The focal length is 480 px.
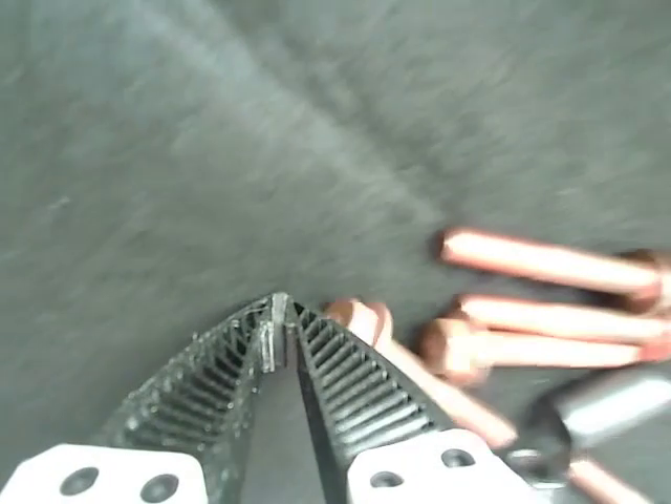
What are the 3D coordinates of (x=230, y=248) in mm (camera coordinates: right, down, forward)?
(-23, 2, 115)

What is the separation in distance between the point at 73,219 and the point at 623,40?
144 mm

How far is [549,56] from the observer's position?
0.398 ft

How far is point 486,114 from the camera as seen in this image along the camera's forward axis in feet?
0.398

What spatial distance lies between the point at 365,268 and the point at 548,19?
77 mm

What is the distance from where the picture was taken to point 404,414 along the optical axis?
3.22 inches

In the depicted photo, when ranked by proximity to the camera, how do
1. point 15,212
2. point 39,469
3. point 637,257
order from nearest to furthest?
point 39,469 < point 15,212 < point 637,257

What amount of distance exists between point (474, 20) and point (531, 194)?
0.159 ft

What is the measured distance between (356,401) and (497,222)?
0.235ft

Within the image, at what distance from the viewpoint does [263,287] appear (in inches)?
4.75

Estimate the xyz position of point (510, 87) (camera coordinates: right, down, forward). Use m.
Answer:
(0.047, -0.039, 0.121)

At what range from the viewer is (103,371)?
11.6cm

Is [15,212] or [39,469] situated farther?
[15,212]

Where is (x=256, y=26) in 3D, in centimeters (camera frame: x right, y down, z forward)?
(-1.5, -4.6, 10.3)

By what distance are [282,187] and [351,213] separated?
0.75 inches

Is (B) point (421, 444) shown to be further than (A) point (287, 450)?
No

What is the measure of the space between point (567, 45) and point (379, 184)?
0.196 ft

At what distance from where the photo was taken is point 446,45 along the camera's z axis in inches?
4.46

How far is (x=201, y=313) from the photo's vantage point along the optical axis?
0.387 feet

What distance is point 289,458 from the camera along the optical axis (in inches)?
5.38

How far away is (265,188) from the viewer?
0.113 metres

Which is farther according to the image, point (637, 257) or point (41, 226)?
point (637, 257)

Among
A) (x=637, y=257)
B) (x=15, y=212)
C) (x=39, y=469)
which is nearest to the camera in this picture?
(x=39, y=469)
